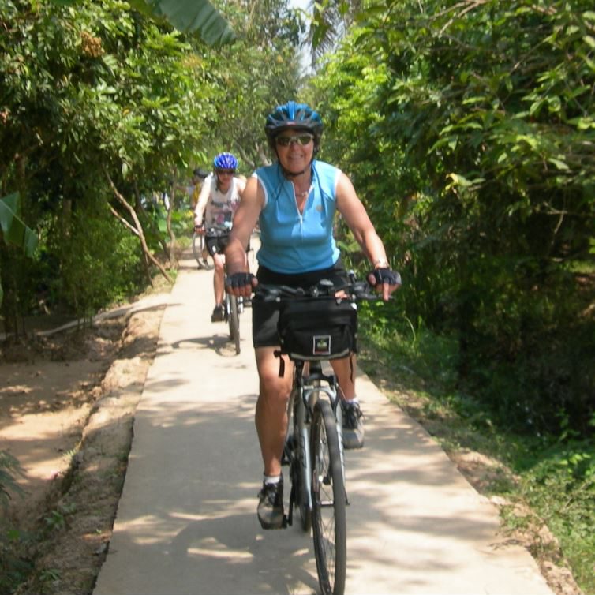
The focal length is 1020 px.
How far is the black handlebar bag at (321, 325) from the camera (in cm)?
446.1
